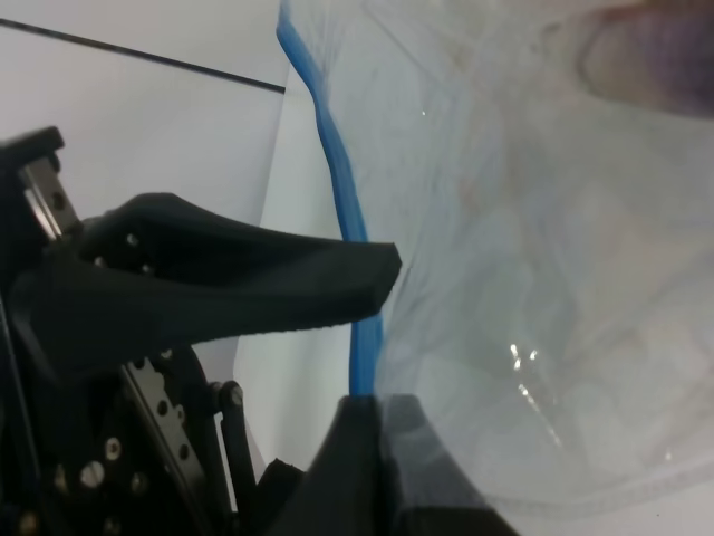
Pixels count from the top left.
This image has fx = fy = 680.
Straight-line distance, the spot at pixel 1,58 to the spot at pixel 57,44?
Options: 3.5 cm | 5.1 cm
5.1 cm
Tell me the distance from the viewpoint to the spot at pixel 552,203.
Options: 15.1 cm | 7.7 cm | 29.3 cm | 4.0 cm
29.3 cm
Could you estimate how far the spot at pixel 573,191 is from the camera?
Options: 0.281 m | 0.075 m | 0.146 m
0.281 m
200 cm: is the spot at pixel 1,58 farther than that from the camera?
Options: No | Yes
No
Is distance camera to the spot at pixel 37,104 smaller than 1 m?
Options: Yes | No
Yes
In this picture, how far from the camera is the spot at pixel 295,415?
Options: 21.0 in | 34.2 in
21.0 in
